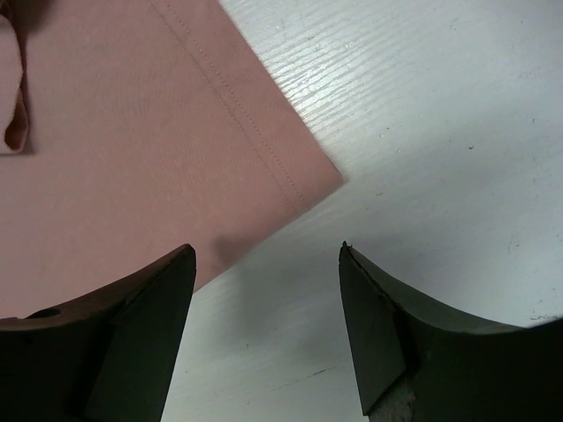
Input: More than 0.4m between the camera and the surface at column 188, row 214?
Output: Nope
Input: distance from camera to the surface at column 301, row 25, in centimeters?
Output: Approximately 15.2cm.
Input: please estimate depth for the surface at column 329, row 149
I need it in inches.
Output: Roughly 6.3in.
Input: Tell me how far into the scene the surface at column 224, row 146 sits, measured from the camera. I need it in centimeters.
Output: 16.6cm, roughly.
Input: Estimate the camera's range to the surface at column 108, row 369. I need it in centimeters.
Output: Roughly 7.5cm from the viewpoint.
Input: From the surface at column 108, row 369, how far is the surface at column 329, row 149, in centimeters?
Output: Close to 12.3cm.
